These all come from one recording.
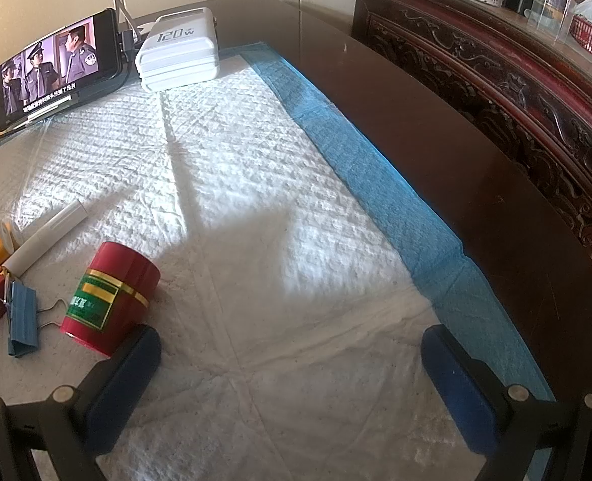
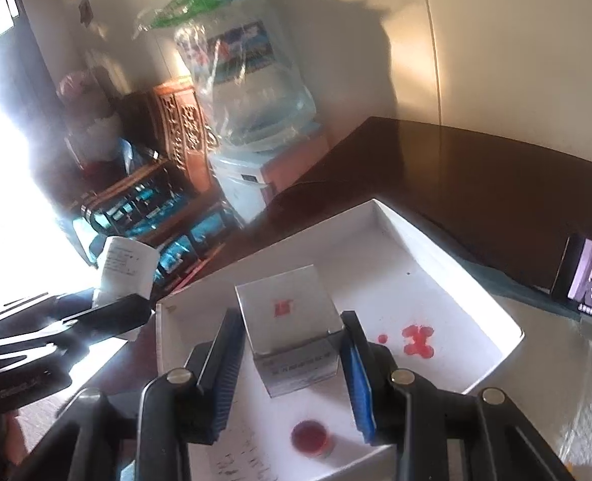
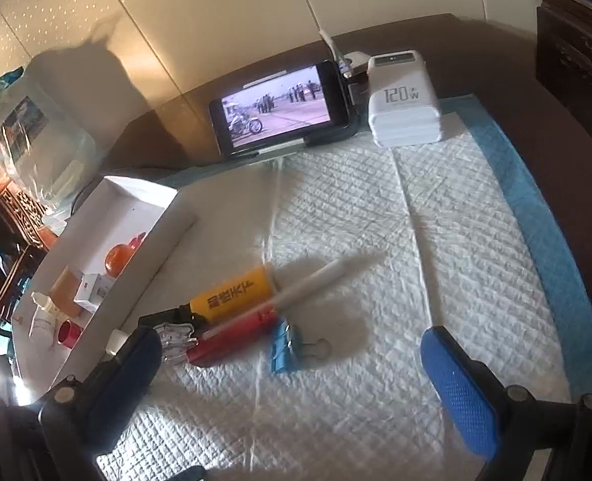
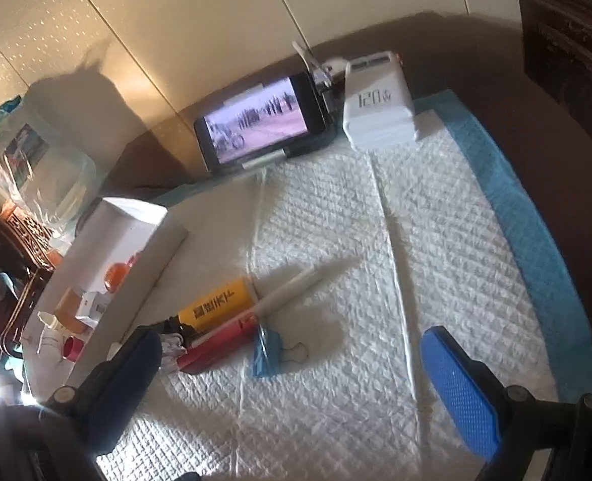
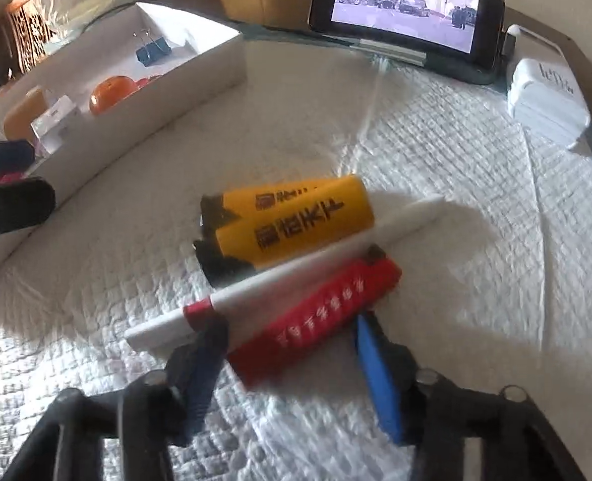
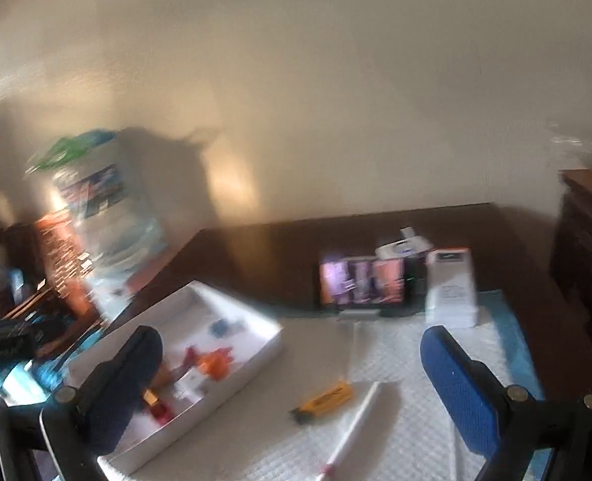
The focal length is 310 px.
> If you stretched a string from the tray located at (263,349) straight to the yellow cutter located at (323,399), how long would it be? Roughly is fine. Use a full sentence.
The distance of the tray located at (263,349) from the yellow cutter located at (323,399) is about 0.10 metres.
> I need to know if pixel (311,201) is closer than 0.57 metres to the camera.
no
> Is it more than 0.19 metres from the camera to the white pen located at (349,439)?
yes
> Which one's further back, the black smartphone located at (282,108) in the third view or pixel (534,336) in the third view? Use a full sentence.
Seen from the camera, of the black smartphone located at (282,108) in the third view and pixel (534,336) in the third view the further one is the black smartphone located at (282,108) in the third view.
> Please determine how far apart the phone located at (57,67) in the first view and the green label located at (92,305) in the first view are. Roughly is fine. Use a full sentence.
As the crow flies, the phone located at (57,67) in the first view to the green label located at (92,305) in the first view is 0.26 metres.
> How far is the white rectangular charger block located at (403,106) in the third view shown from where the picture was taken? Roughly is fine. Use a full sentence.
Looking through the camera, the white rectangular charger block located at (403,106) in the third view shown is about 0.25 metres away.
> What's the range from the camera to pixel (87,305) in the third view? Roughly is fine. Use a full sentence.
Measured from the camera, pixel (87,305) in the third view is 0.26 metres away.
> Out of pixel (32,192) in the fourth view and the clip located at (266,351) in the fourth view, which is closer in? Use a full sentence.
In the depth comparison of pixel (32,192) in the fourth view and the clip located at (266,351) in the fourth view, the closer one is the clip located at (266,351) in the fourth view.
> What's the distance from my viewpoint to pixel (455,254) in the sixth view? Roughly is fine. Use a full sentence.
Relative to the camera, pixel (455,254) in the sixth view sits at a depth of 0.47 metres.
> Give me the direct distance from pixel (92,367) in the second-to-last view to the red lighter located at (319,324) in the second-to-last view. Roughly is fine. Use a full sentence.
The real-world distance between pixel (92,367) in the second-to-last view and the red lighter located at (319,324) in the second-to-last view is approximately 0.11 metres.
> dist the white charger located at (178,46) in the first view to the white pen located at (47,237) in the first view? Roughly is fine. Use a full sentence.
Measured point to point, the white charger located at (178,46) in the first view and the white pen located at (47,237) in the first view are 0.18 metres apart.
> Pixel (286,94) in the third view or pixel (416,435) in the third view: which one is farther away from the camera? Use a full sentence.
Looking at pixel (286,94) in the third view and pixel (416,435) in the third view, the one further back is pixel (286,94) in the third view.
